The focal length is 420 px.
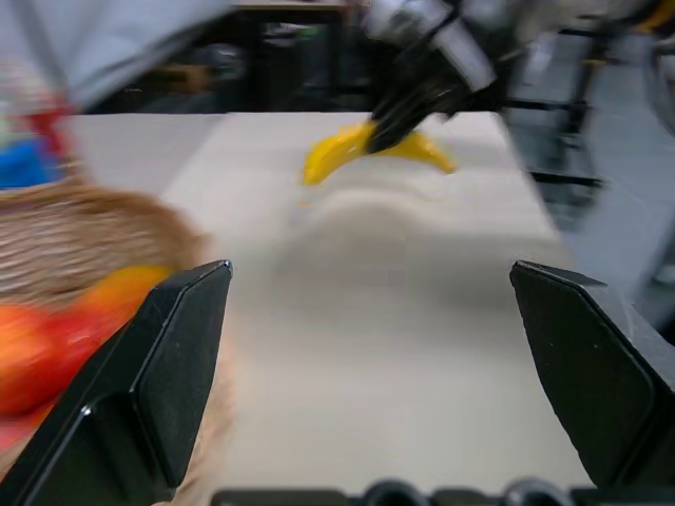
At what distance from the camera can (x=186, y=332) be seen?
73 millimetres

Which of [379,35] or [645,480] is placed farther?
[379,35]

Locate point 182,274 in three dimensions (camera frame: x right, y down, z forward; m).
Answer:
(-0.032, 0.004, 0.086)

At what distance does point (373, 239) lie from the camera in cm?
36.5

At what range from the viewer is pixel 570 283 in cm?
7.7

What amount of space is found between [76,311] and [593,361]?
0.25m

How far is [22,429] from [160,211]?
129 millimetres

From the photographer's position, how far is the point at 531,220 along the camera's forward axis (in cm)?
37.6

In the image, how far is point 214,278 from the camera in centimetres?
9.0

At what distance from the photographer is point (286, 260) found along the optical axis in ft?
1.15

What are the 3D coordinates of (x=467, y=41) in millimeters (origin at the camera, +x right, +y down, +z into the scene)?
(90, -147, 284)

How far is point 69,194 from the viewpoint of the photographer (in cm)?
26.0

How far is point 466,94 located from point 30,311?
30.7cm

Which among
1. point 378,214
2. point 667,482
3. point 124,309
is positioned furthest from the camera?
point 378,214

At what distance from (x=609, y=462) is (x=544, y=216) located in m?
0.35

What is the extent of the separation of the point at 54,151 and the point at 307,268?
18.8 centimetres

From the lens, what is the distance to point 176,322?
70mm

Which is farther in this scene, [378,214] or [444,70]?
[378,214]

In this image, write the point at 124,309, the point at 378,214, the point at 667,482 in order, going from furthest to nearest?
the point at 378,214
the point at 124,309
the point at 667,482

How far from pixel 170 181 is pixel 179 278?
0.44 m

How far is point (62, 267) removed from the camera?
11.07 inches

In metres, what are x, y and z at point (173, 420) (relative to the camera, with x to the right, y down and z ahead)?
(-0.027, 0.027, 0.068)

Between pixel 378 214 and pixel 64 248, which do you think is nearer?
pixel 64 248
